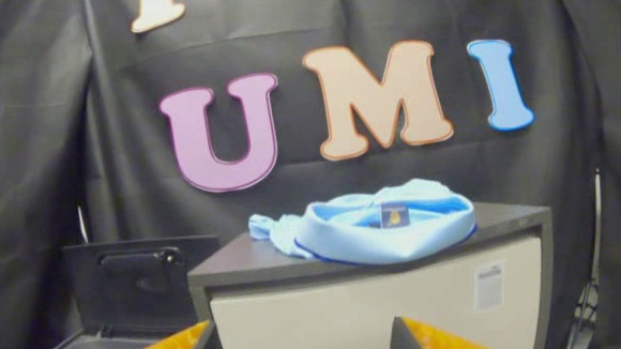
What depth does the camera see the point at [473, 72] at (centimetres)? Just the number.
85
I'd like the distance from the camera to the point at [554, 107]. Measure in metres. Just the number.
0.85
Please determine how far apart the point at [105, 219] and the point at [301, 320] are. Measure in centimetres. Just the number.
76
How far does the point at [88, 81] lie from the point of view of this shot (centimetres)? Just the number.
85
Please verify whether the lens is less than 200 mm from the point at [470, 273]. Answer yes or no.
no
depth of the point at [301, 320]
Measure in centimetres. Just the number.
31
